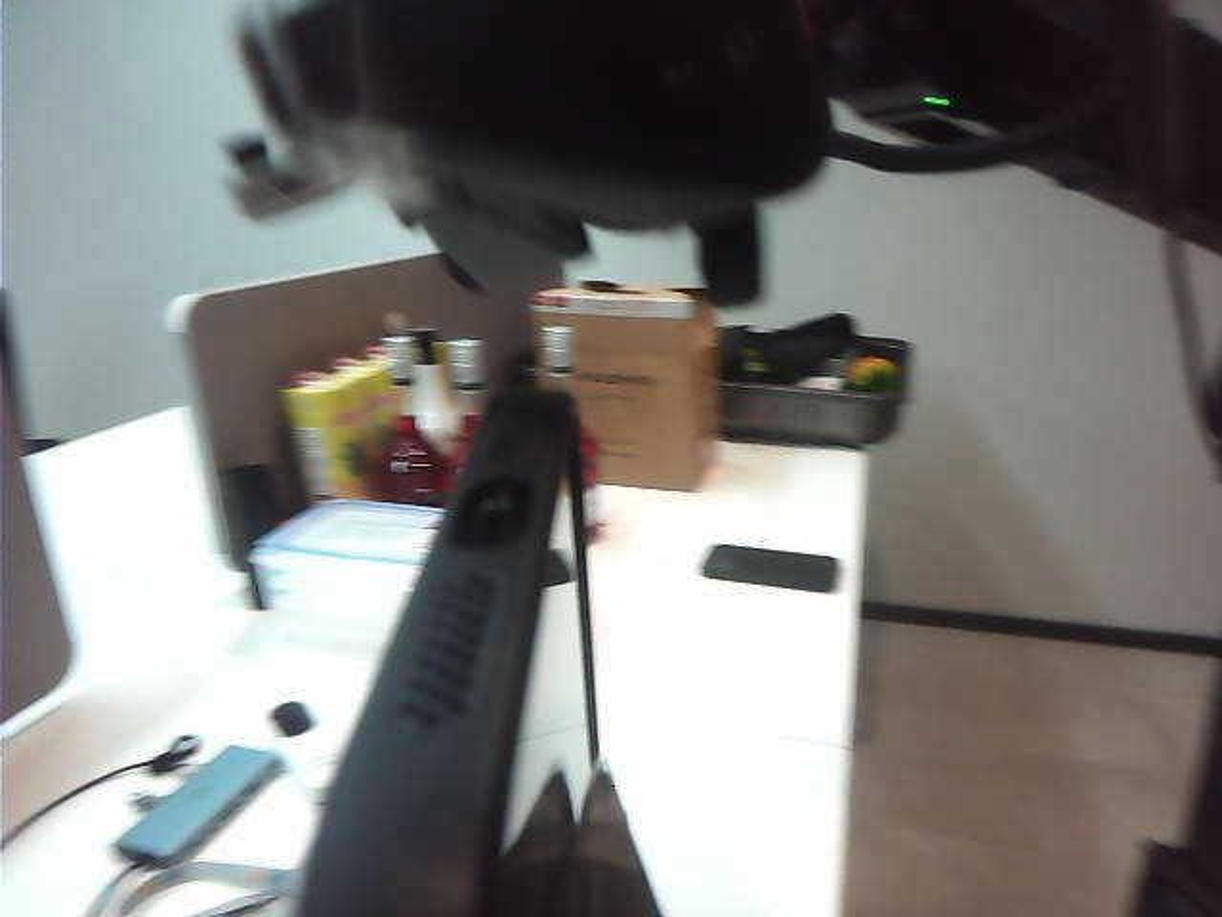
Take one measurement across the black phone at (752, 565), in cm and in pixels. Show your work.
Actual span ≈ 15.3 cm
Edge pixels: (706, 560), (834, 575)
Span in the image = √((834 − 706)² + (575 − 560)²) = 129 px
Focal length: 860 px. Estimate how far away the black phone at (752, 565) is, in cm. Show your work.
Distance = focal length × actual span / span in the image = 860 × 15.3 / 129 = 102.0 cm
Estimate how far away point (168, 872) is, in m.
0.601
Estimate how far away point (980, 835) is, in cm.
159.6
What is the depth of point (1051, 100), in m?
0.239
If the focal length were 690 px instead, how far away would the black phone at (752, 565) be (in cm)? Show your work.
Distance = focal length × actual span / span in the image = 690 × 15.3 / 129 = 81.8 cm
